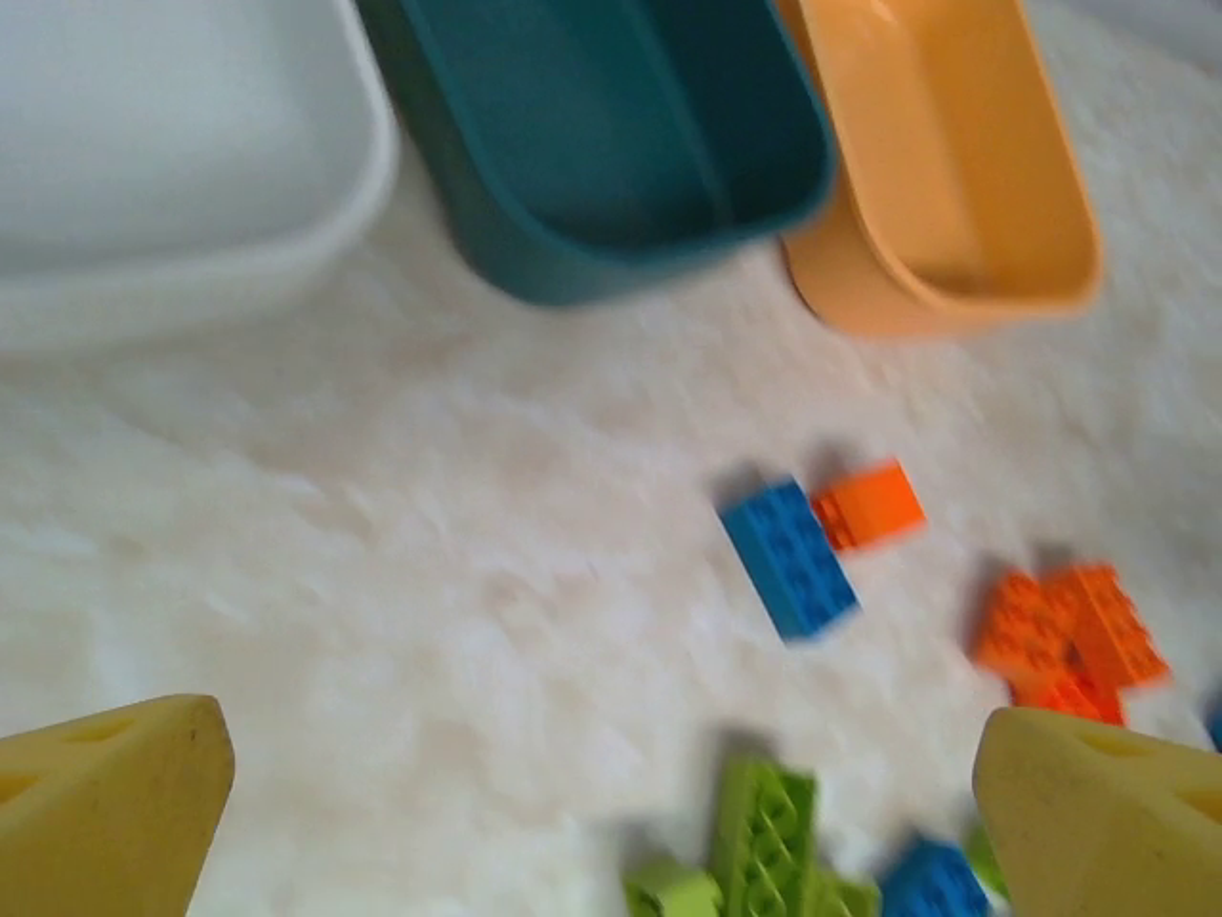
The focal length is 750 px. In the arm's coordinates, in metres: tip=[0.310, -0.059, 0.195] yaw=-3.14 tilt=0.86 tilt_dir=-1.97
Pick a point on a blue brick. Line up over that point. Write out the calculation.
Blue brick: pixel (787, 554)
Going straight down, the gripper lands at: (375, 720)
Gap right in the picture ≈ 0.154 m
Gap up in the picture ≈ 0.066 m
Picture right, in the arm's axes = (cos(yaw), sin(yaw)) = (cos(-3.14), sin(-3.14)) = (-1.000, -0.002)
Picture up, in the arm's axes = (-sin(yaw), cos(yaw)) = (0.002, -1.000)
Move = gap right * picture right + gap up * picture up = 0.154 * (-1.000, -0.002) + 0.066 * (0.002, -1.000) = (-0.154, -0.066) m
Goal = tip + move = (0.310, -0.059) + (-0.154, -0.066) = (0.156, -0.125) m
Distance to move = sqrt((-0.154)^2 + (-0.066)^2) = 0.168 m
Lined up already (within 0.02 m)? 0.168 >= 0.02, so no
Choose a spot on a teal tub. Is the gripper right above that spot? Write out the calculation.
Teal tub: pixel (596, 140)
Going straight down, the gripper lands at: (375, 720)
Gap right in the picture ≈ 0.070 m
Gap up in the picture ≈ 0.252 m
Picture right, in the arm's axes = (cos(yaw), sin(yaw)) = (cos(-3.14), sin(-3.14)) = (-1.000, -0.002)
Picture up, in the arm's axes = (-sin(yaw), cos(yaw)) = (0.002, -1.000)
Move = gap right * picture right + gap up * picture up = 0.070 * (-1.000, -0.002) + 0.252 * (0.002, -1.000) = (-0.069, -0.252) m
Goal = tip + move = (0.310, -0.059) + (-0.069, -0.252) = (0.241, -0.311) m
Distance to move = sqrt((-0.069)^2 + (-0.252)^2) = 0.261 m
Lined up (within 0.02 m)? 0.261 >= 0.02, so no
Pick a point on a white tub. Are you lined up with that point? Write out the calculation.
White tub: pixel (163, 182)
Going straight down, the gripper lands at: (375, 720)
Gap right in the picture ≈ -0.094 m
Gap up in the picture ≈ 0.179 m
Picture right, in the arm's axes = (cos(yaw), sin(yaw)) = (cos(-3.14), sin(-3.14)) = (-1.000, -0.002)
Picture up, in the arm's axes = (-sin(yaw), cos(yaw)) = (0.002, -1.000)
Move = gap right * picture right + gap up * picture up = -0.094 * (-1.000, -0.002) + 0.179 * (0.002, -1.000) = (0.094, -0.179) m
Goal = tip + move = (0.310, -0.059) + (0.094, -0.179) = (0.404, -0.238) m
Distance to move = sqrt(0.094^2 + (-0.179)^2) = 0.202 m
Lined up (within 0.02 m)? 0.202 >= 0.02, so no
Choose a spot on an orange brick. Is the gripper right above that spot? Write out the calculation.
Orange brick: pixel (869, 505)
Going straight down, the gripper lands at: (375, 720)
Gap right in the picture ≈ 0.196 m
Gap up in the picture ≈ 0.091 m
Picture right, in the arm's axes = (cos(yaw), sin(yaw)) = (cos(-3.14), sin(-3.14)) = (-1.000, -0.002)
Picture up, in the arm's axes = (-sin(yaw), cos(yaw)) = (0.002, -1.000)
Move = gap right * picture right + gap up * picture up = 0.196 * (-1.000, -0.002) + 0.091 * (0.002, -1.000) = (-0.196, -0.091) m
Goal = tip + move = (0.310, -0.059) + (-0.196, -0.091) = (0.114, -0.150) m
Distance to move = sqrt((-0.196)^2 + (-0.091)^2) = 0.216 m
Lined up (within 0.02 m)? 0.216 >= 0.02, so no
